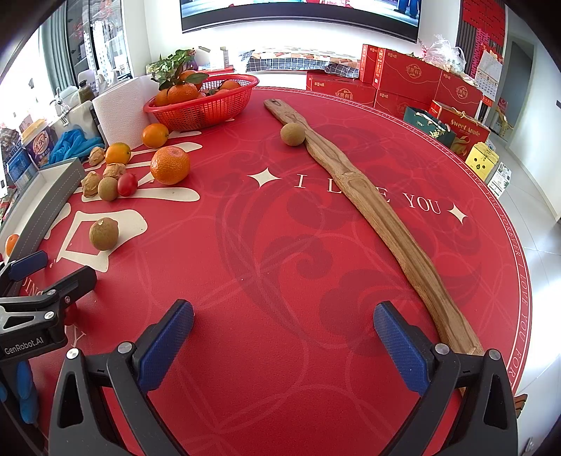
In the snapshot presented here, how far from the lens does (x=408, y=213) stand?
0.515 ft

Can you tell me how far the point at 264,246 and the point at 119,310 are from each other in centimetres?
10.9

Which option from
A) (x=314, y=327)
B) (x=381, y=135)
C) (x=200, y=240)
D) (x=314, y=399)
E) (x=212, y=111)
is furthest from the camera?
(x=381, y=135)

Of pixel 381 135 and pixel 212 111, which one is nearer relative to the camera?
pixel 212 111

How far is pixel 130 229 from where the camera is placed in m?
0.15

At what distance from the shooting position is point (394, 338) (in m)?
0.08

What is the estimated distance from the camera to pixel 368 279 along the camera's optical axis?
12.3 centimetres

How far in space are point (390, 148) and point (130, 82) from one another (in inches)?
13.39

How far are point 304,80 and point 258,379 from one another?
154.5cm

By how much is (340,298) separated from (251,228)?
0.07m

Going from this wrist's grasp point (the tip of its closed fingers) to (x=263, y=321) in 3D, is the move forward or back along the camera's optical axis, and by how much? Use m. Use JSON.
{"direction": "back", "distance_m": 0.020}

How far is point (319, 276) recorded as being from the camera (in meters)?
0.12

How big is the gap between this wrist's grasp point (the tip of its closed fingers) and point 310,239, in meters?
0.04

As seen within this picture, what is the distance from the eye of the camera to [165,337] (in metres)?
0.08

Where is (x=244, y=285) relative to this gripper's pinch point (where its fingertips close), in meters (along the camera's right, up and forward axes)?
(-0.023, 0.010, -0.008)

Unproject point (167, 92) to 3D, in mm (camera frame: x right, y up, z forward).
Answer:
(-159, 204, 217)

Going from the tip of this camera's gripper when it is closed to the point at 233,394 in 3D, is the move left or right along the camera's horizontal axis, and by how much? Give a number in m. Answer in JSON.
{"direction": "left", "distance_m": 0.025}

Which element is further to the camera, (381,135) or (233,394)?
(381,135)

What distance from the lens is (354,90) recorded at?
1.00 metres

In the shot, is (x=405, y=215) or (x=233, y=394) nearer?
(x=233, y=394)

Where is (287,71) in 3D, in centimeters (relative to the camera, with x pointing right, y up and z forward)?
(3.4, 110.4, 110.4)

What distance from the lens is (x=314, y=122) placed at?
25.1 centimetres

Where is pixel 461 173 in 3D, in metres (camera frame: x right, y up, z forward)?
(0.243, 0.090, 0.208)

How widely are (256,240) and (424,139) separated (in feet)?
0.99

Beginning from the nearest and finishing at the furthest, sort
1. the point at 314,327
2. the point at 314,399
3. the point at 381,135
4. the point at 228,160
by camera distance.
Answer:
the point at 314,399
the point at 314,327
the point at 228,160
the point at 381,135

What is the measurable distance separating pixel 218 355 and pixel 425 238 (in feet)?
0.53

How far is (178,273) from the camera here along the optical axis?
0.12 metres
